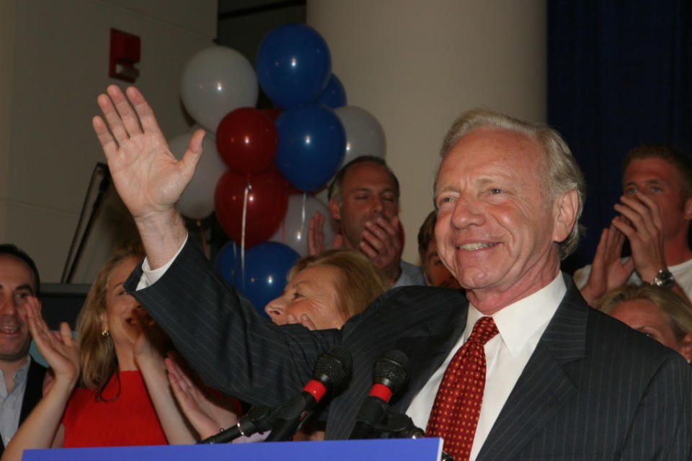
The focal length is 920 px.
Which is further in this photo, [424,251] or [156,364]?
[424,251]

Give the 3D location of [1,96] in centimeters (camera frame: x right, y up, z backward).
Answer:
(-203, 79, -546)

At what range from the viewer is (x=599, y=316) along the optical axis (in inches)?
73.8

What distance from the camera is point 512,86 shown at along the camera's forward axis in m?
4.80

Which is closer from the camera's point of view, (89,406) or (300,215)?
(89,406)

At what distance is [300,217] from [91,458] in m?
3.44

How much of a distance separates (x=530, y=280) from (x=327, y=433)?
53 centimetres

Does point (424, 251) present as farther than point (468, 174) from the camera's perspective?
Yes

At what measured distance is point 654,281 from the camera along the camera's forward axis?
133 inches

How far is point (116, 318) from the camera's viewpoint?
123 inches

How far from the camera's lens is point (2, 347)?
132 inches

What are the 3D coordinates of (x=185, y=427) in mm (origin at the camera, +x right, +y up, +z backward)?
(-493, -606, -2840)

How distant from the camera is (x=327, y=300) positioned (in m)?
2.63

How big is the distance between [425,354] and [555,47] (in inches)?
159

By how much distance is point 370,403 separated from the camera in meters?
1.38

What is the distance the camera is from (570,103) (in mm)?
5496

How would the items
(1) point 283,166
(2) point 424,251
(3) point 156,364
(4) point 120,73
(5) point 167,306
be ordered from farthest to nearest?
(4) point 120,73, (1) point 283,166, (2) point 424,251, (3) point 156,364, (5) point 167,306

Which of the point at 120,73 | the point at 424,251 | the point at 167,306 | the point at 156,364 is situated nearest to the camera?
the point at 167,306

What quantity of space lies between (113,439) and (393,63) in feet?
8.54

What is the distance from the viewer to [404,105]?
15.8 ft

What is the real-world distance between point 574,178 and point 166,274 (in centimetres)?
89

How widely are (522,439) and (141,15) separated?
522cm

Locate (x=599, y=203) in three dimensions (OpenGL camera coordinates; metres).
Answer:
(1.45, 0.15, -5.27)
